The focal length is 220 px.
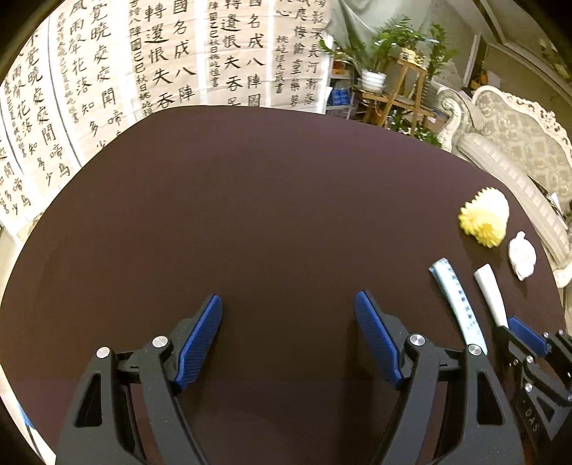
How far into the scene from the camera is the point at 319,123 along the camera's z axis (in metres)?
0.279

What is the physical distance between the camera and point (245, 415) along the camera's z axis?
0.084m

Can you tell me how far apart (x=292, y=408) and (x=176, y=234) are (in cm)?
13.8

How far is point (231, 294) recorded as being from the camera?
0.409ft

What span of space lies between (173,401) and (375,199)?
20.0 cm

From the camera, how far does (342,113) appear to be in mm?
1393

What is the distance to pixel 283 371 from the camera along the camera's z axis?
10.0 cm

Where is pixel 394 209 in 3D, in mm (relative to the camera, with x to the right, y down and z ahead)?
(96, -29, 181)

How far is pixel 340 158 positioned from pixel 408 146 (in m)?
0.145

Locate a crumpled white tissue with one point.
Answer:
(522, 255)

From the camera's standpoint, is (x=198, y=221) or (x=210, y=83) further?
(x=210, y=83)

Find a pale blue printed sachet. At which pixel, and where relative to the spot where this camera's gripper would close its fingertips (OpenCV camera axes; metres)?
(456, 297), offset (0.119, 0.005, -0.012)

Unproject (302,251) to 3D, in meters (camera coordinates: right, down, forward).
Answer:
(0.009, 0.007, 0.147)

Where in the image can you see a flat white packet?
[491, 291]

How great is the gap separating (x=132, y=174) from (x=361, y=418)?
11.61 inches

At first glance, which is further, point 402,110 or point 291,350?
point 402,110

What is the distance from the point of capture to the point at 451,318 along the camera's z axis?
119mm

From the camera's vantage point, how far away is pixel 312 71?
2.758 feet

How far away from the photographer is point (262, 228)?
15.7 centimetres

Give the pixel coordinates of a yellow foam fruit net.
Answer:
(486,218)

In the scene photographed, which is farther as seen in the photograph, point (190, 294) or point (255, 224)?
point (255, 224)
